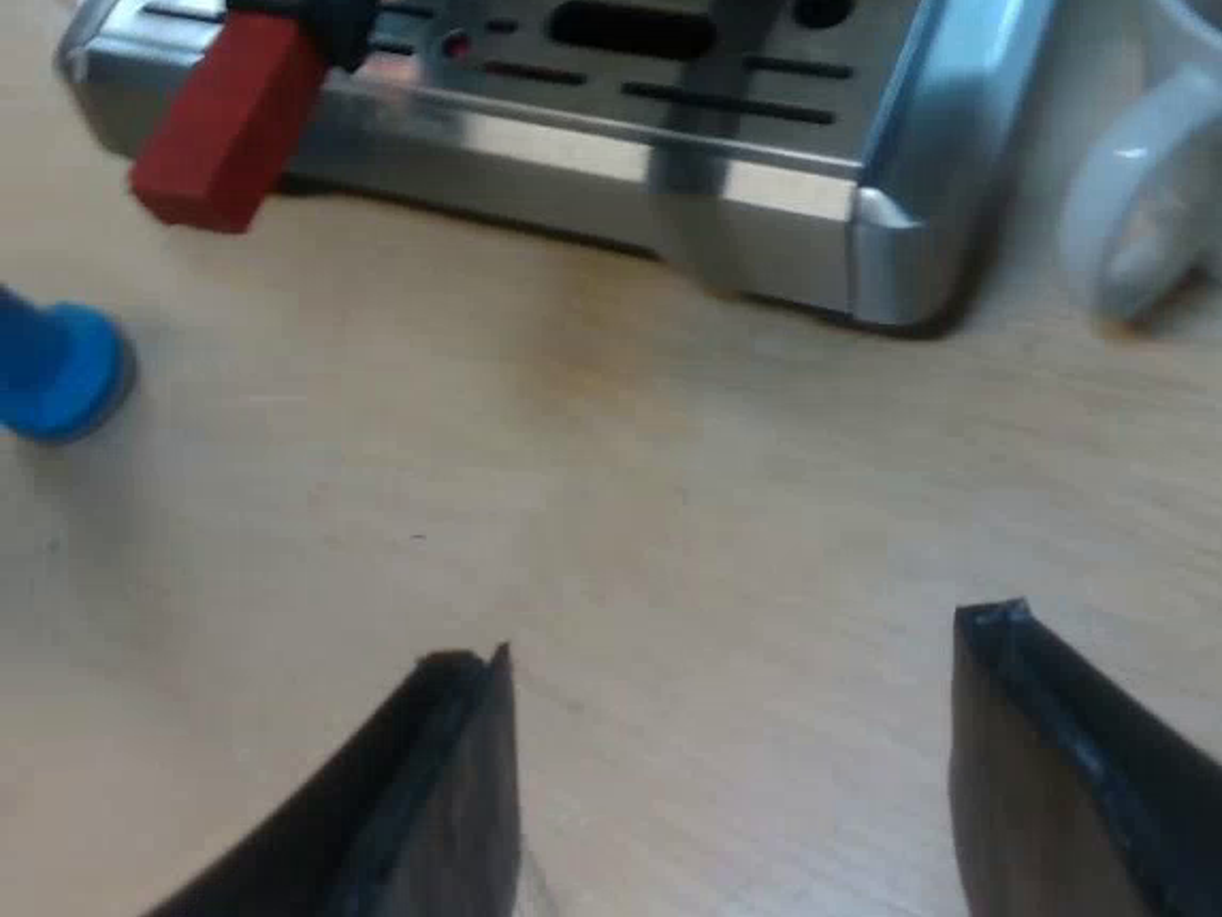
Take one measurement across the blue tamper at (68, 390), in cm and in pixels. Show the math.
True span ≈ 4.8 cm
Edges: (68, 303), (68, 440)
Span in pixels = 440 − 303 = 137 px
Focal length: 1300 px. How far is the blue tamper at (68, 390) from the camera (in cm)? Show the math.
Depth = focal length × true span / span in pixels = 1300 × 4.8 / 137 = 45.5 cm
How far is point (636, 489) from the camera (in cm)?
38.9
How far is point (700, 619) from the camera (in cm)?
36.5
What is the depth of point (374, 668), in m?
0.383
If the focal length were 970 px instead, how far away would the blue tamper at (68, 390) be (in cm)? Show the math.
Depth = focal length × true span / span in pixels = 970 × 4.8 / 137 = 34.0 cm
